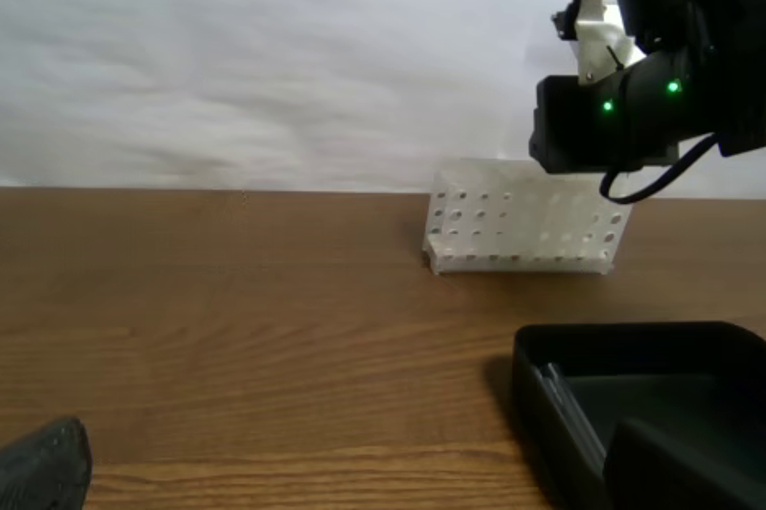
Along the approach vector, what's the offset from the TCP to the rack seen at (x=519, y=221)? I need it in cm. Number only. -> 37.2
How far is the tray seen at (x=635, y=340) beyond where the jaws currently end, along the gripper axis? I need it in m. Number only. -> 0.239
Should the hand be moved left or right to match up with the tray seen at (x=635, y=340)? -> right
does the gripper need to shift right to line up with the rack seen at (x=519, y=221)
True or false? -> True.
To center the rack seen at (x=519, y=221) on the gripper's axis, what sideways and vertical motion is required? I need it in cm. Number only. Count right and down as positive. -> 14.6, 10.8
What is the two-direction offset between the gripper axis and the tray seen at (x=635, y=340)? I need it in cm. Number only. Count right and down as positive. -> 19.7, 14.2
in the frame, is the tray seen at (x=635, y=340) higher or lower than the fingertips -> Higher.
